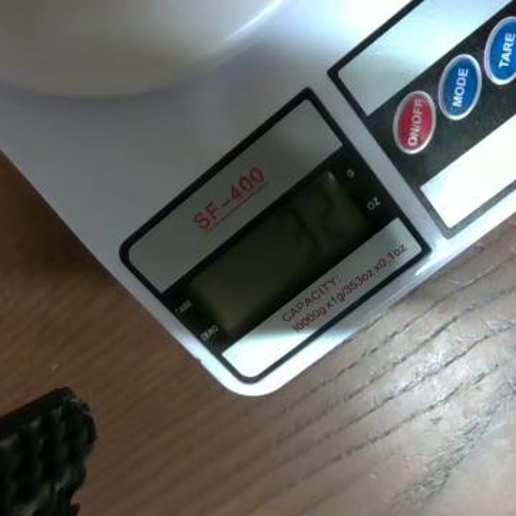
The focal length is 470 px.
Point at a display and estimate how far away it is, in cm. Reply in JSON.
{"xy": [314, 230], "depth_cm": 12.9}
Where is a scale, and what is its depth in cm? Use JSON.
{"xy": [273, 188], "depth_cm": 12.4}
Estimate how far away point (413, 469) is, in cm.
16.3
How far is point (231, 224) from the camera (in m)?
0.13
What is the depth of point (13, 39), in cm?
10.7
